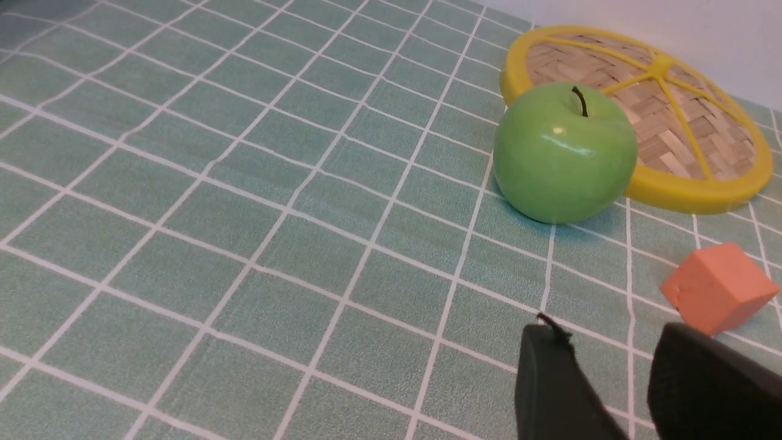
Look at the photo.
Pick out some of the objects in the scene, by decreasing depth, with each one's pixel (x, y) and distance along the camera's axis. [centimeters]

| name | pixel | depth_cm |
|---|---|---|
| green apple | [564, 152] | 28.9 |
| orange block | [716, 289] | 28.8 |

